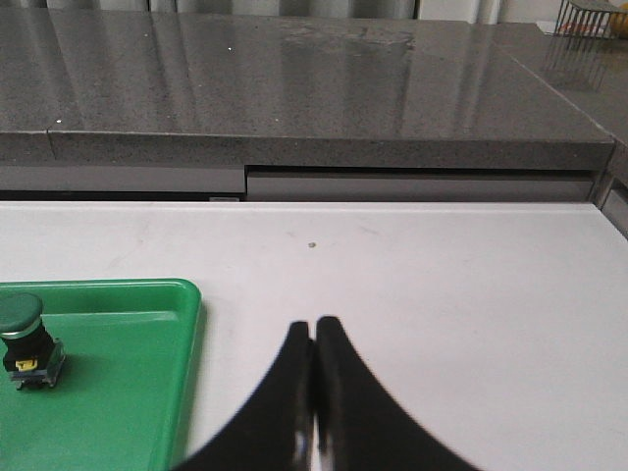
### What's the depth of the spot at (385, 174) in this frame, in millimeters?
633 mm

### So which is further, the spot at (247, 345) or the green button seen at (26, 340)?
The spot at (247, 345)

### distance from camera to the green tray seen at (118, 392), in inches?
15.6 in

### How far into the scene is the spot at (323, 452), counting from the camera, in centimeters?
9.0 cm

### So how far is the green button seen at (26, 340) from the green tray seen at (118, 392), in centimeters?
8.2 cm

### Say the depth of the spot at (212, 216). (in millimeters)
602 mm

